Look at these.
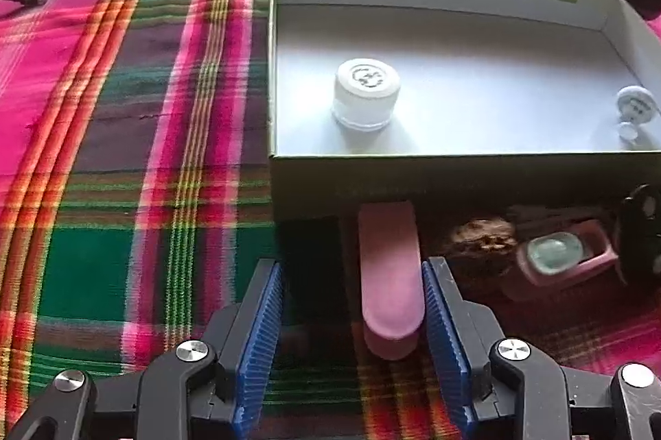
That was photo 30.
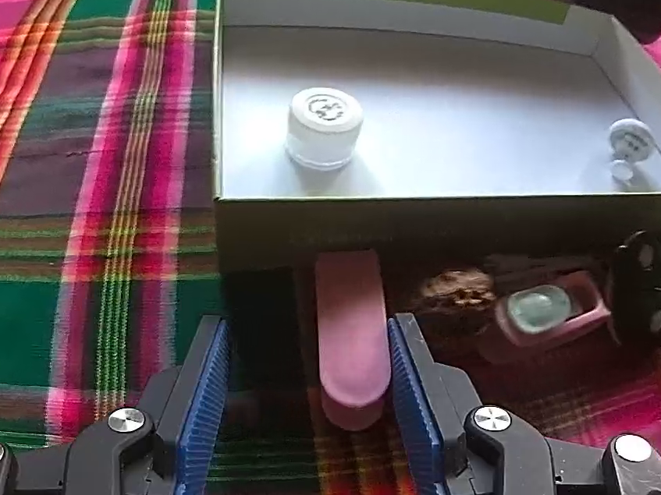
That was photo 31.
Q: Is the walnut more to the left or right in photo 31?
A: right
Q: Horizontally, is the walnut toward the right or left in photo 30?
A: right
